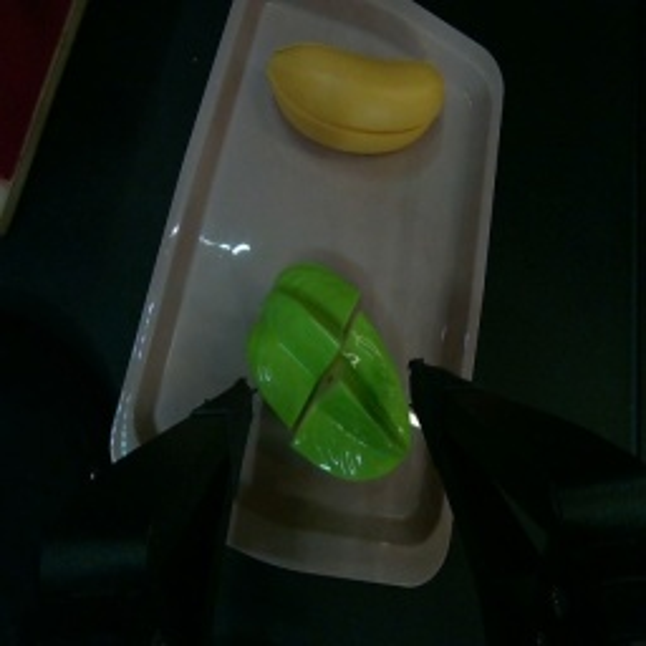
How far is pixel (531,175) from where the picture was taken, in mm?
223 mm
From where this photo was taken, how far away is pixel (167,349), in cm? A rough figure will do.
17 cm
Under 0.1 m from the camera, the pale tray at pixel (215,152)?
no
